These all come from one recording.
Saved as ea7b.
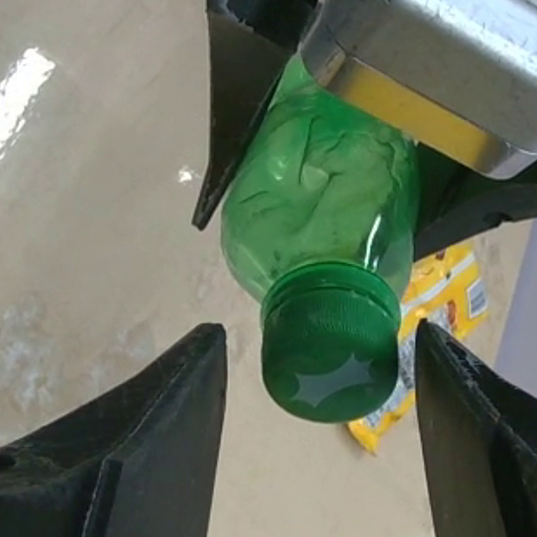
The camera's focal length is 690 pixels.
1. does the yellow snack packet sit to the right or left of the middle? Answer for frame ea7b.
right
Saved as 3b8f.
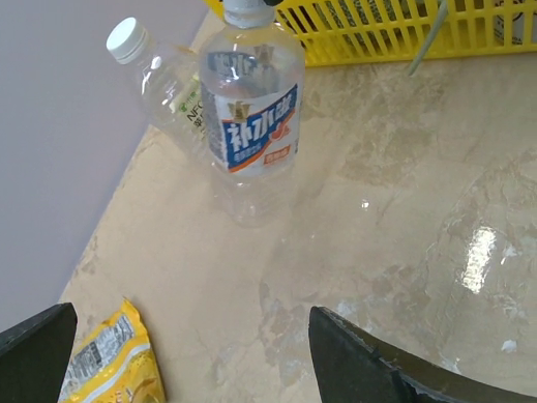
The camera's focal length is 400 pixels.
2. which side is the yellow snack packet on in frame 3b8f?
left
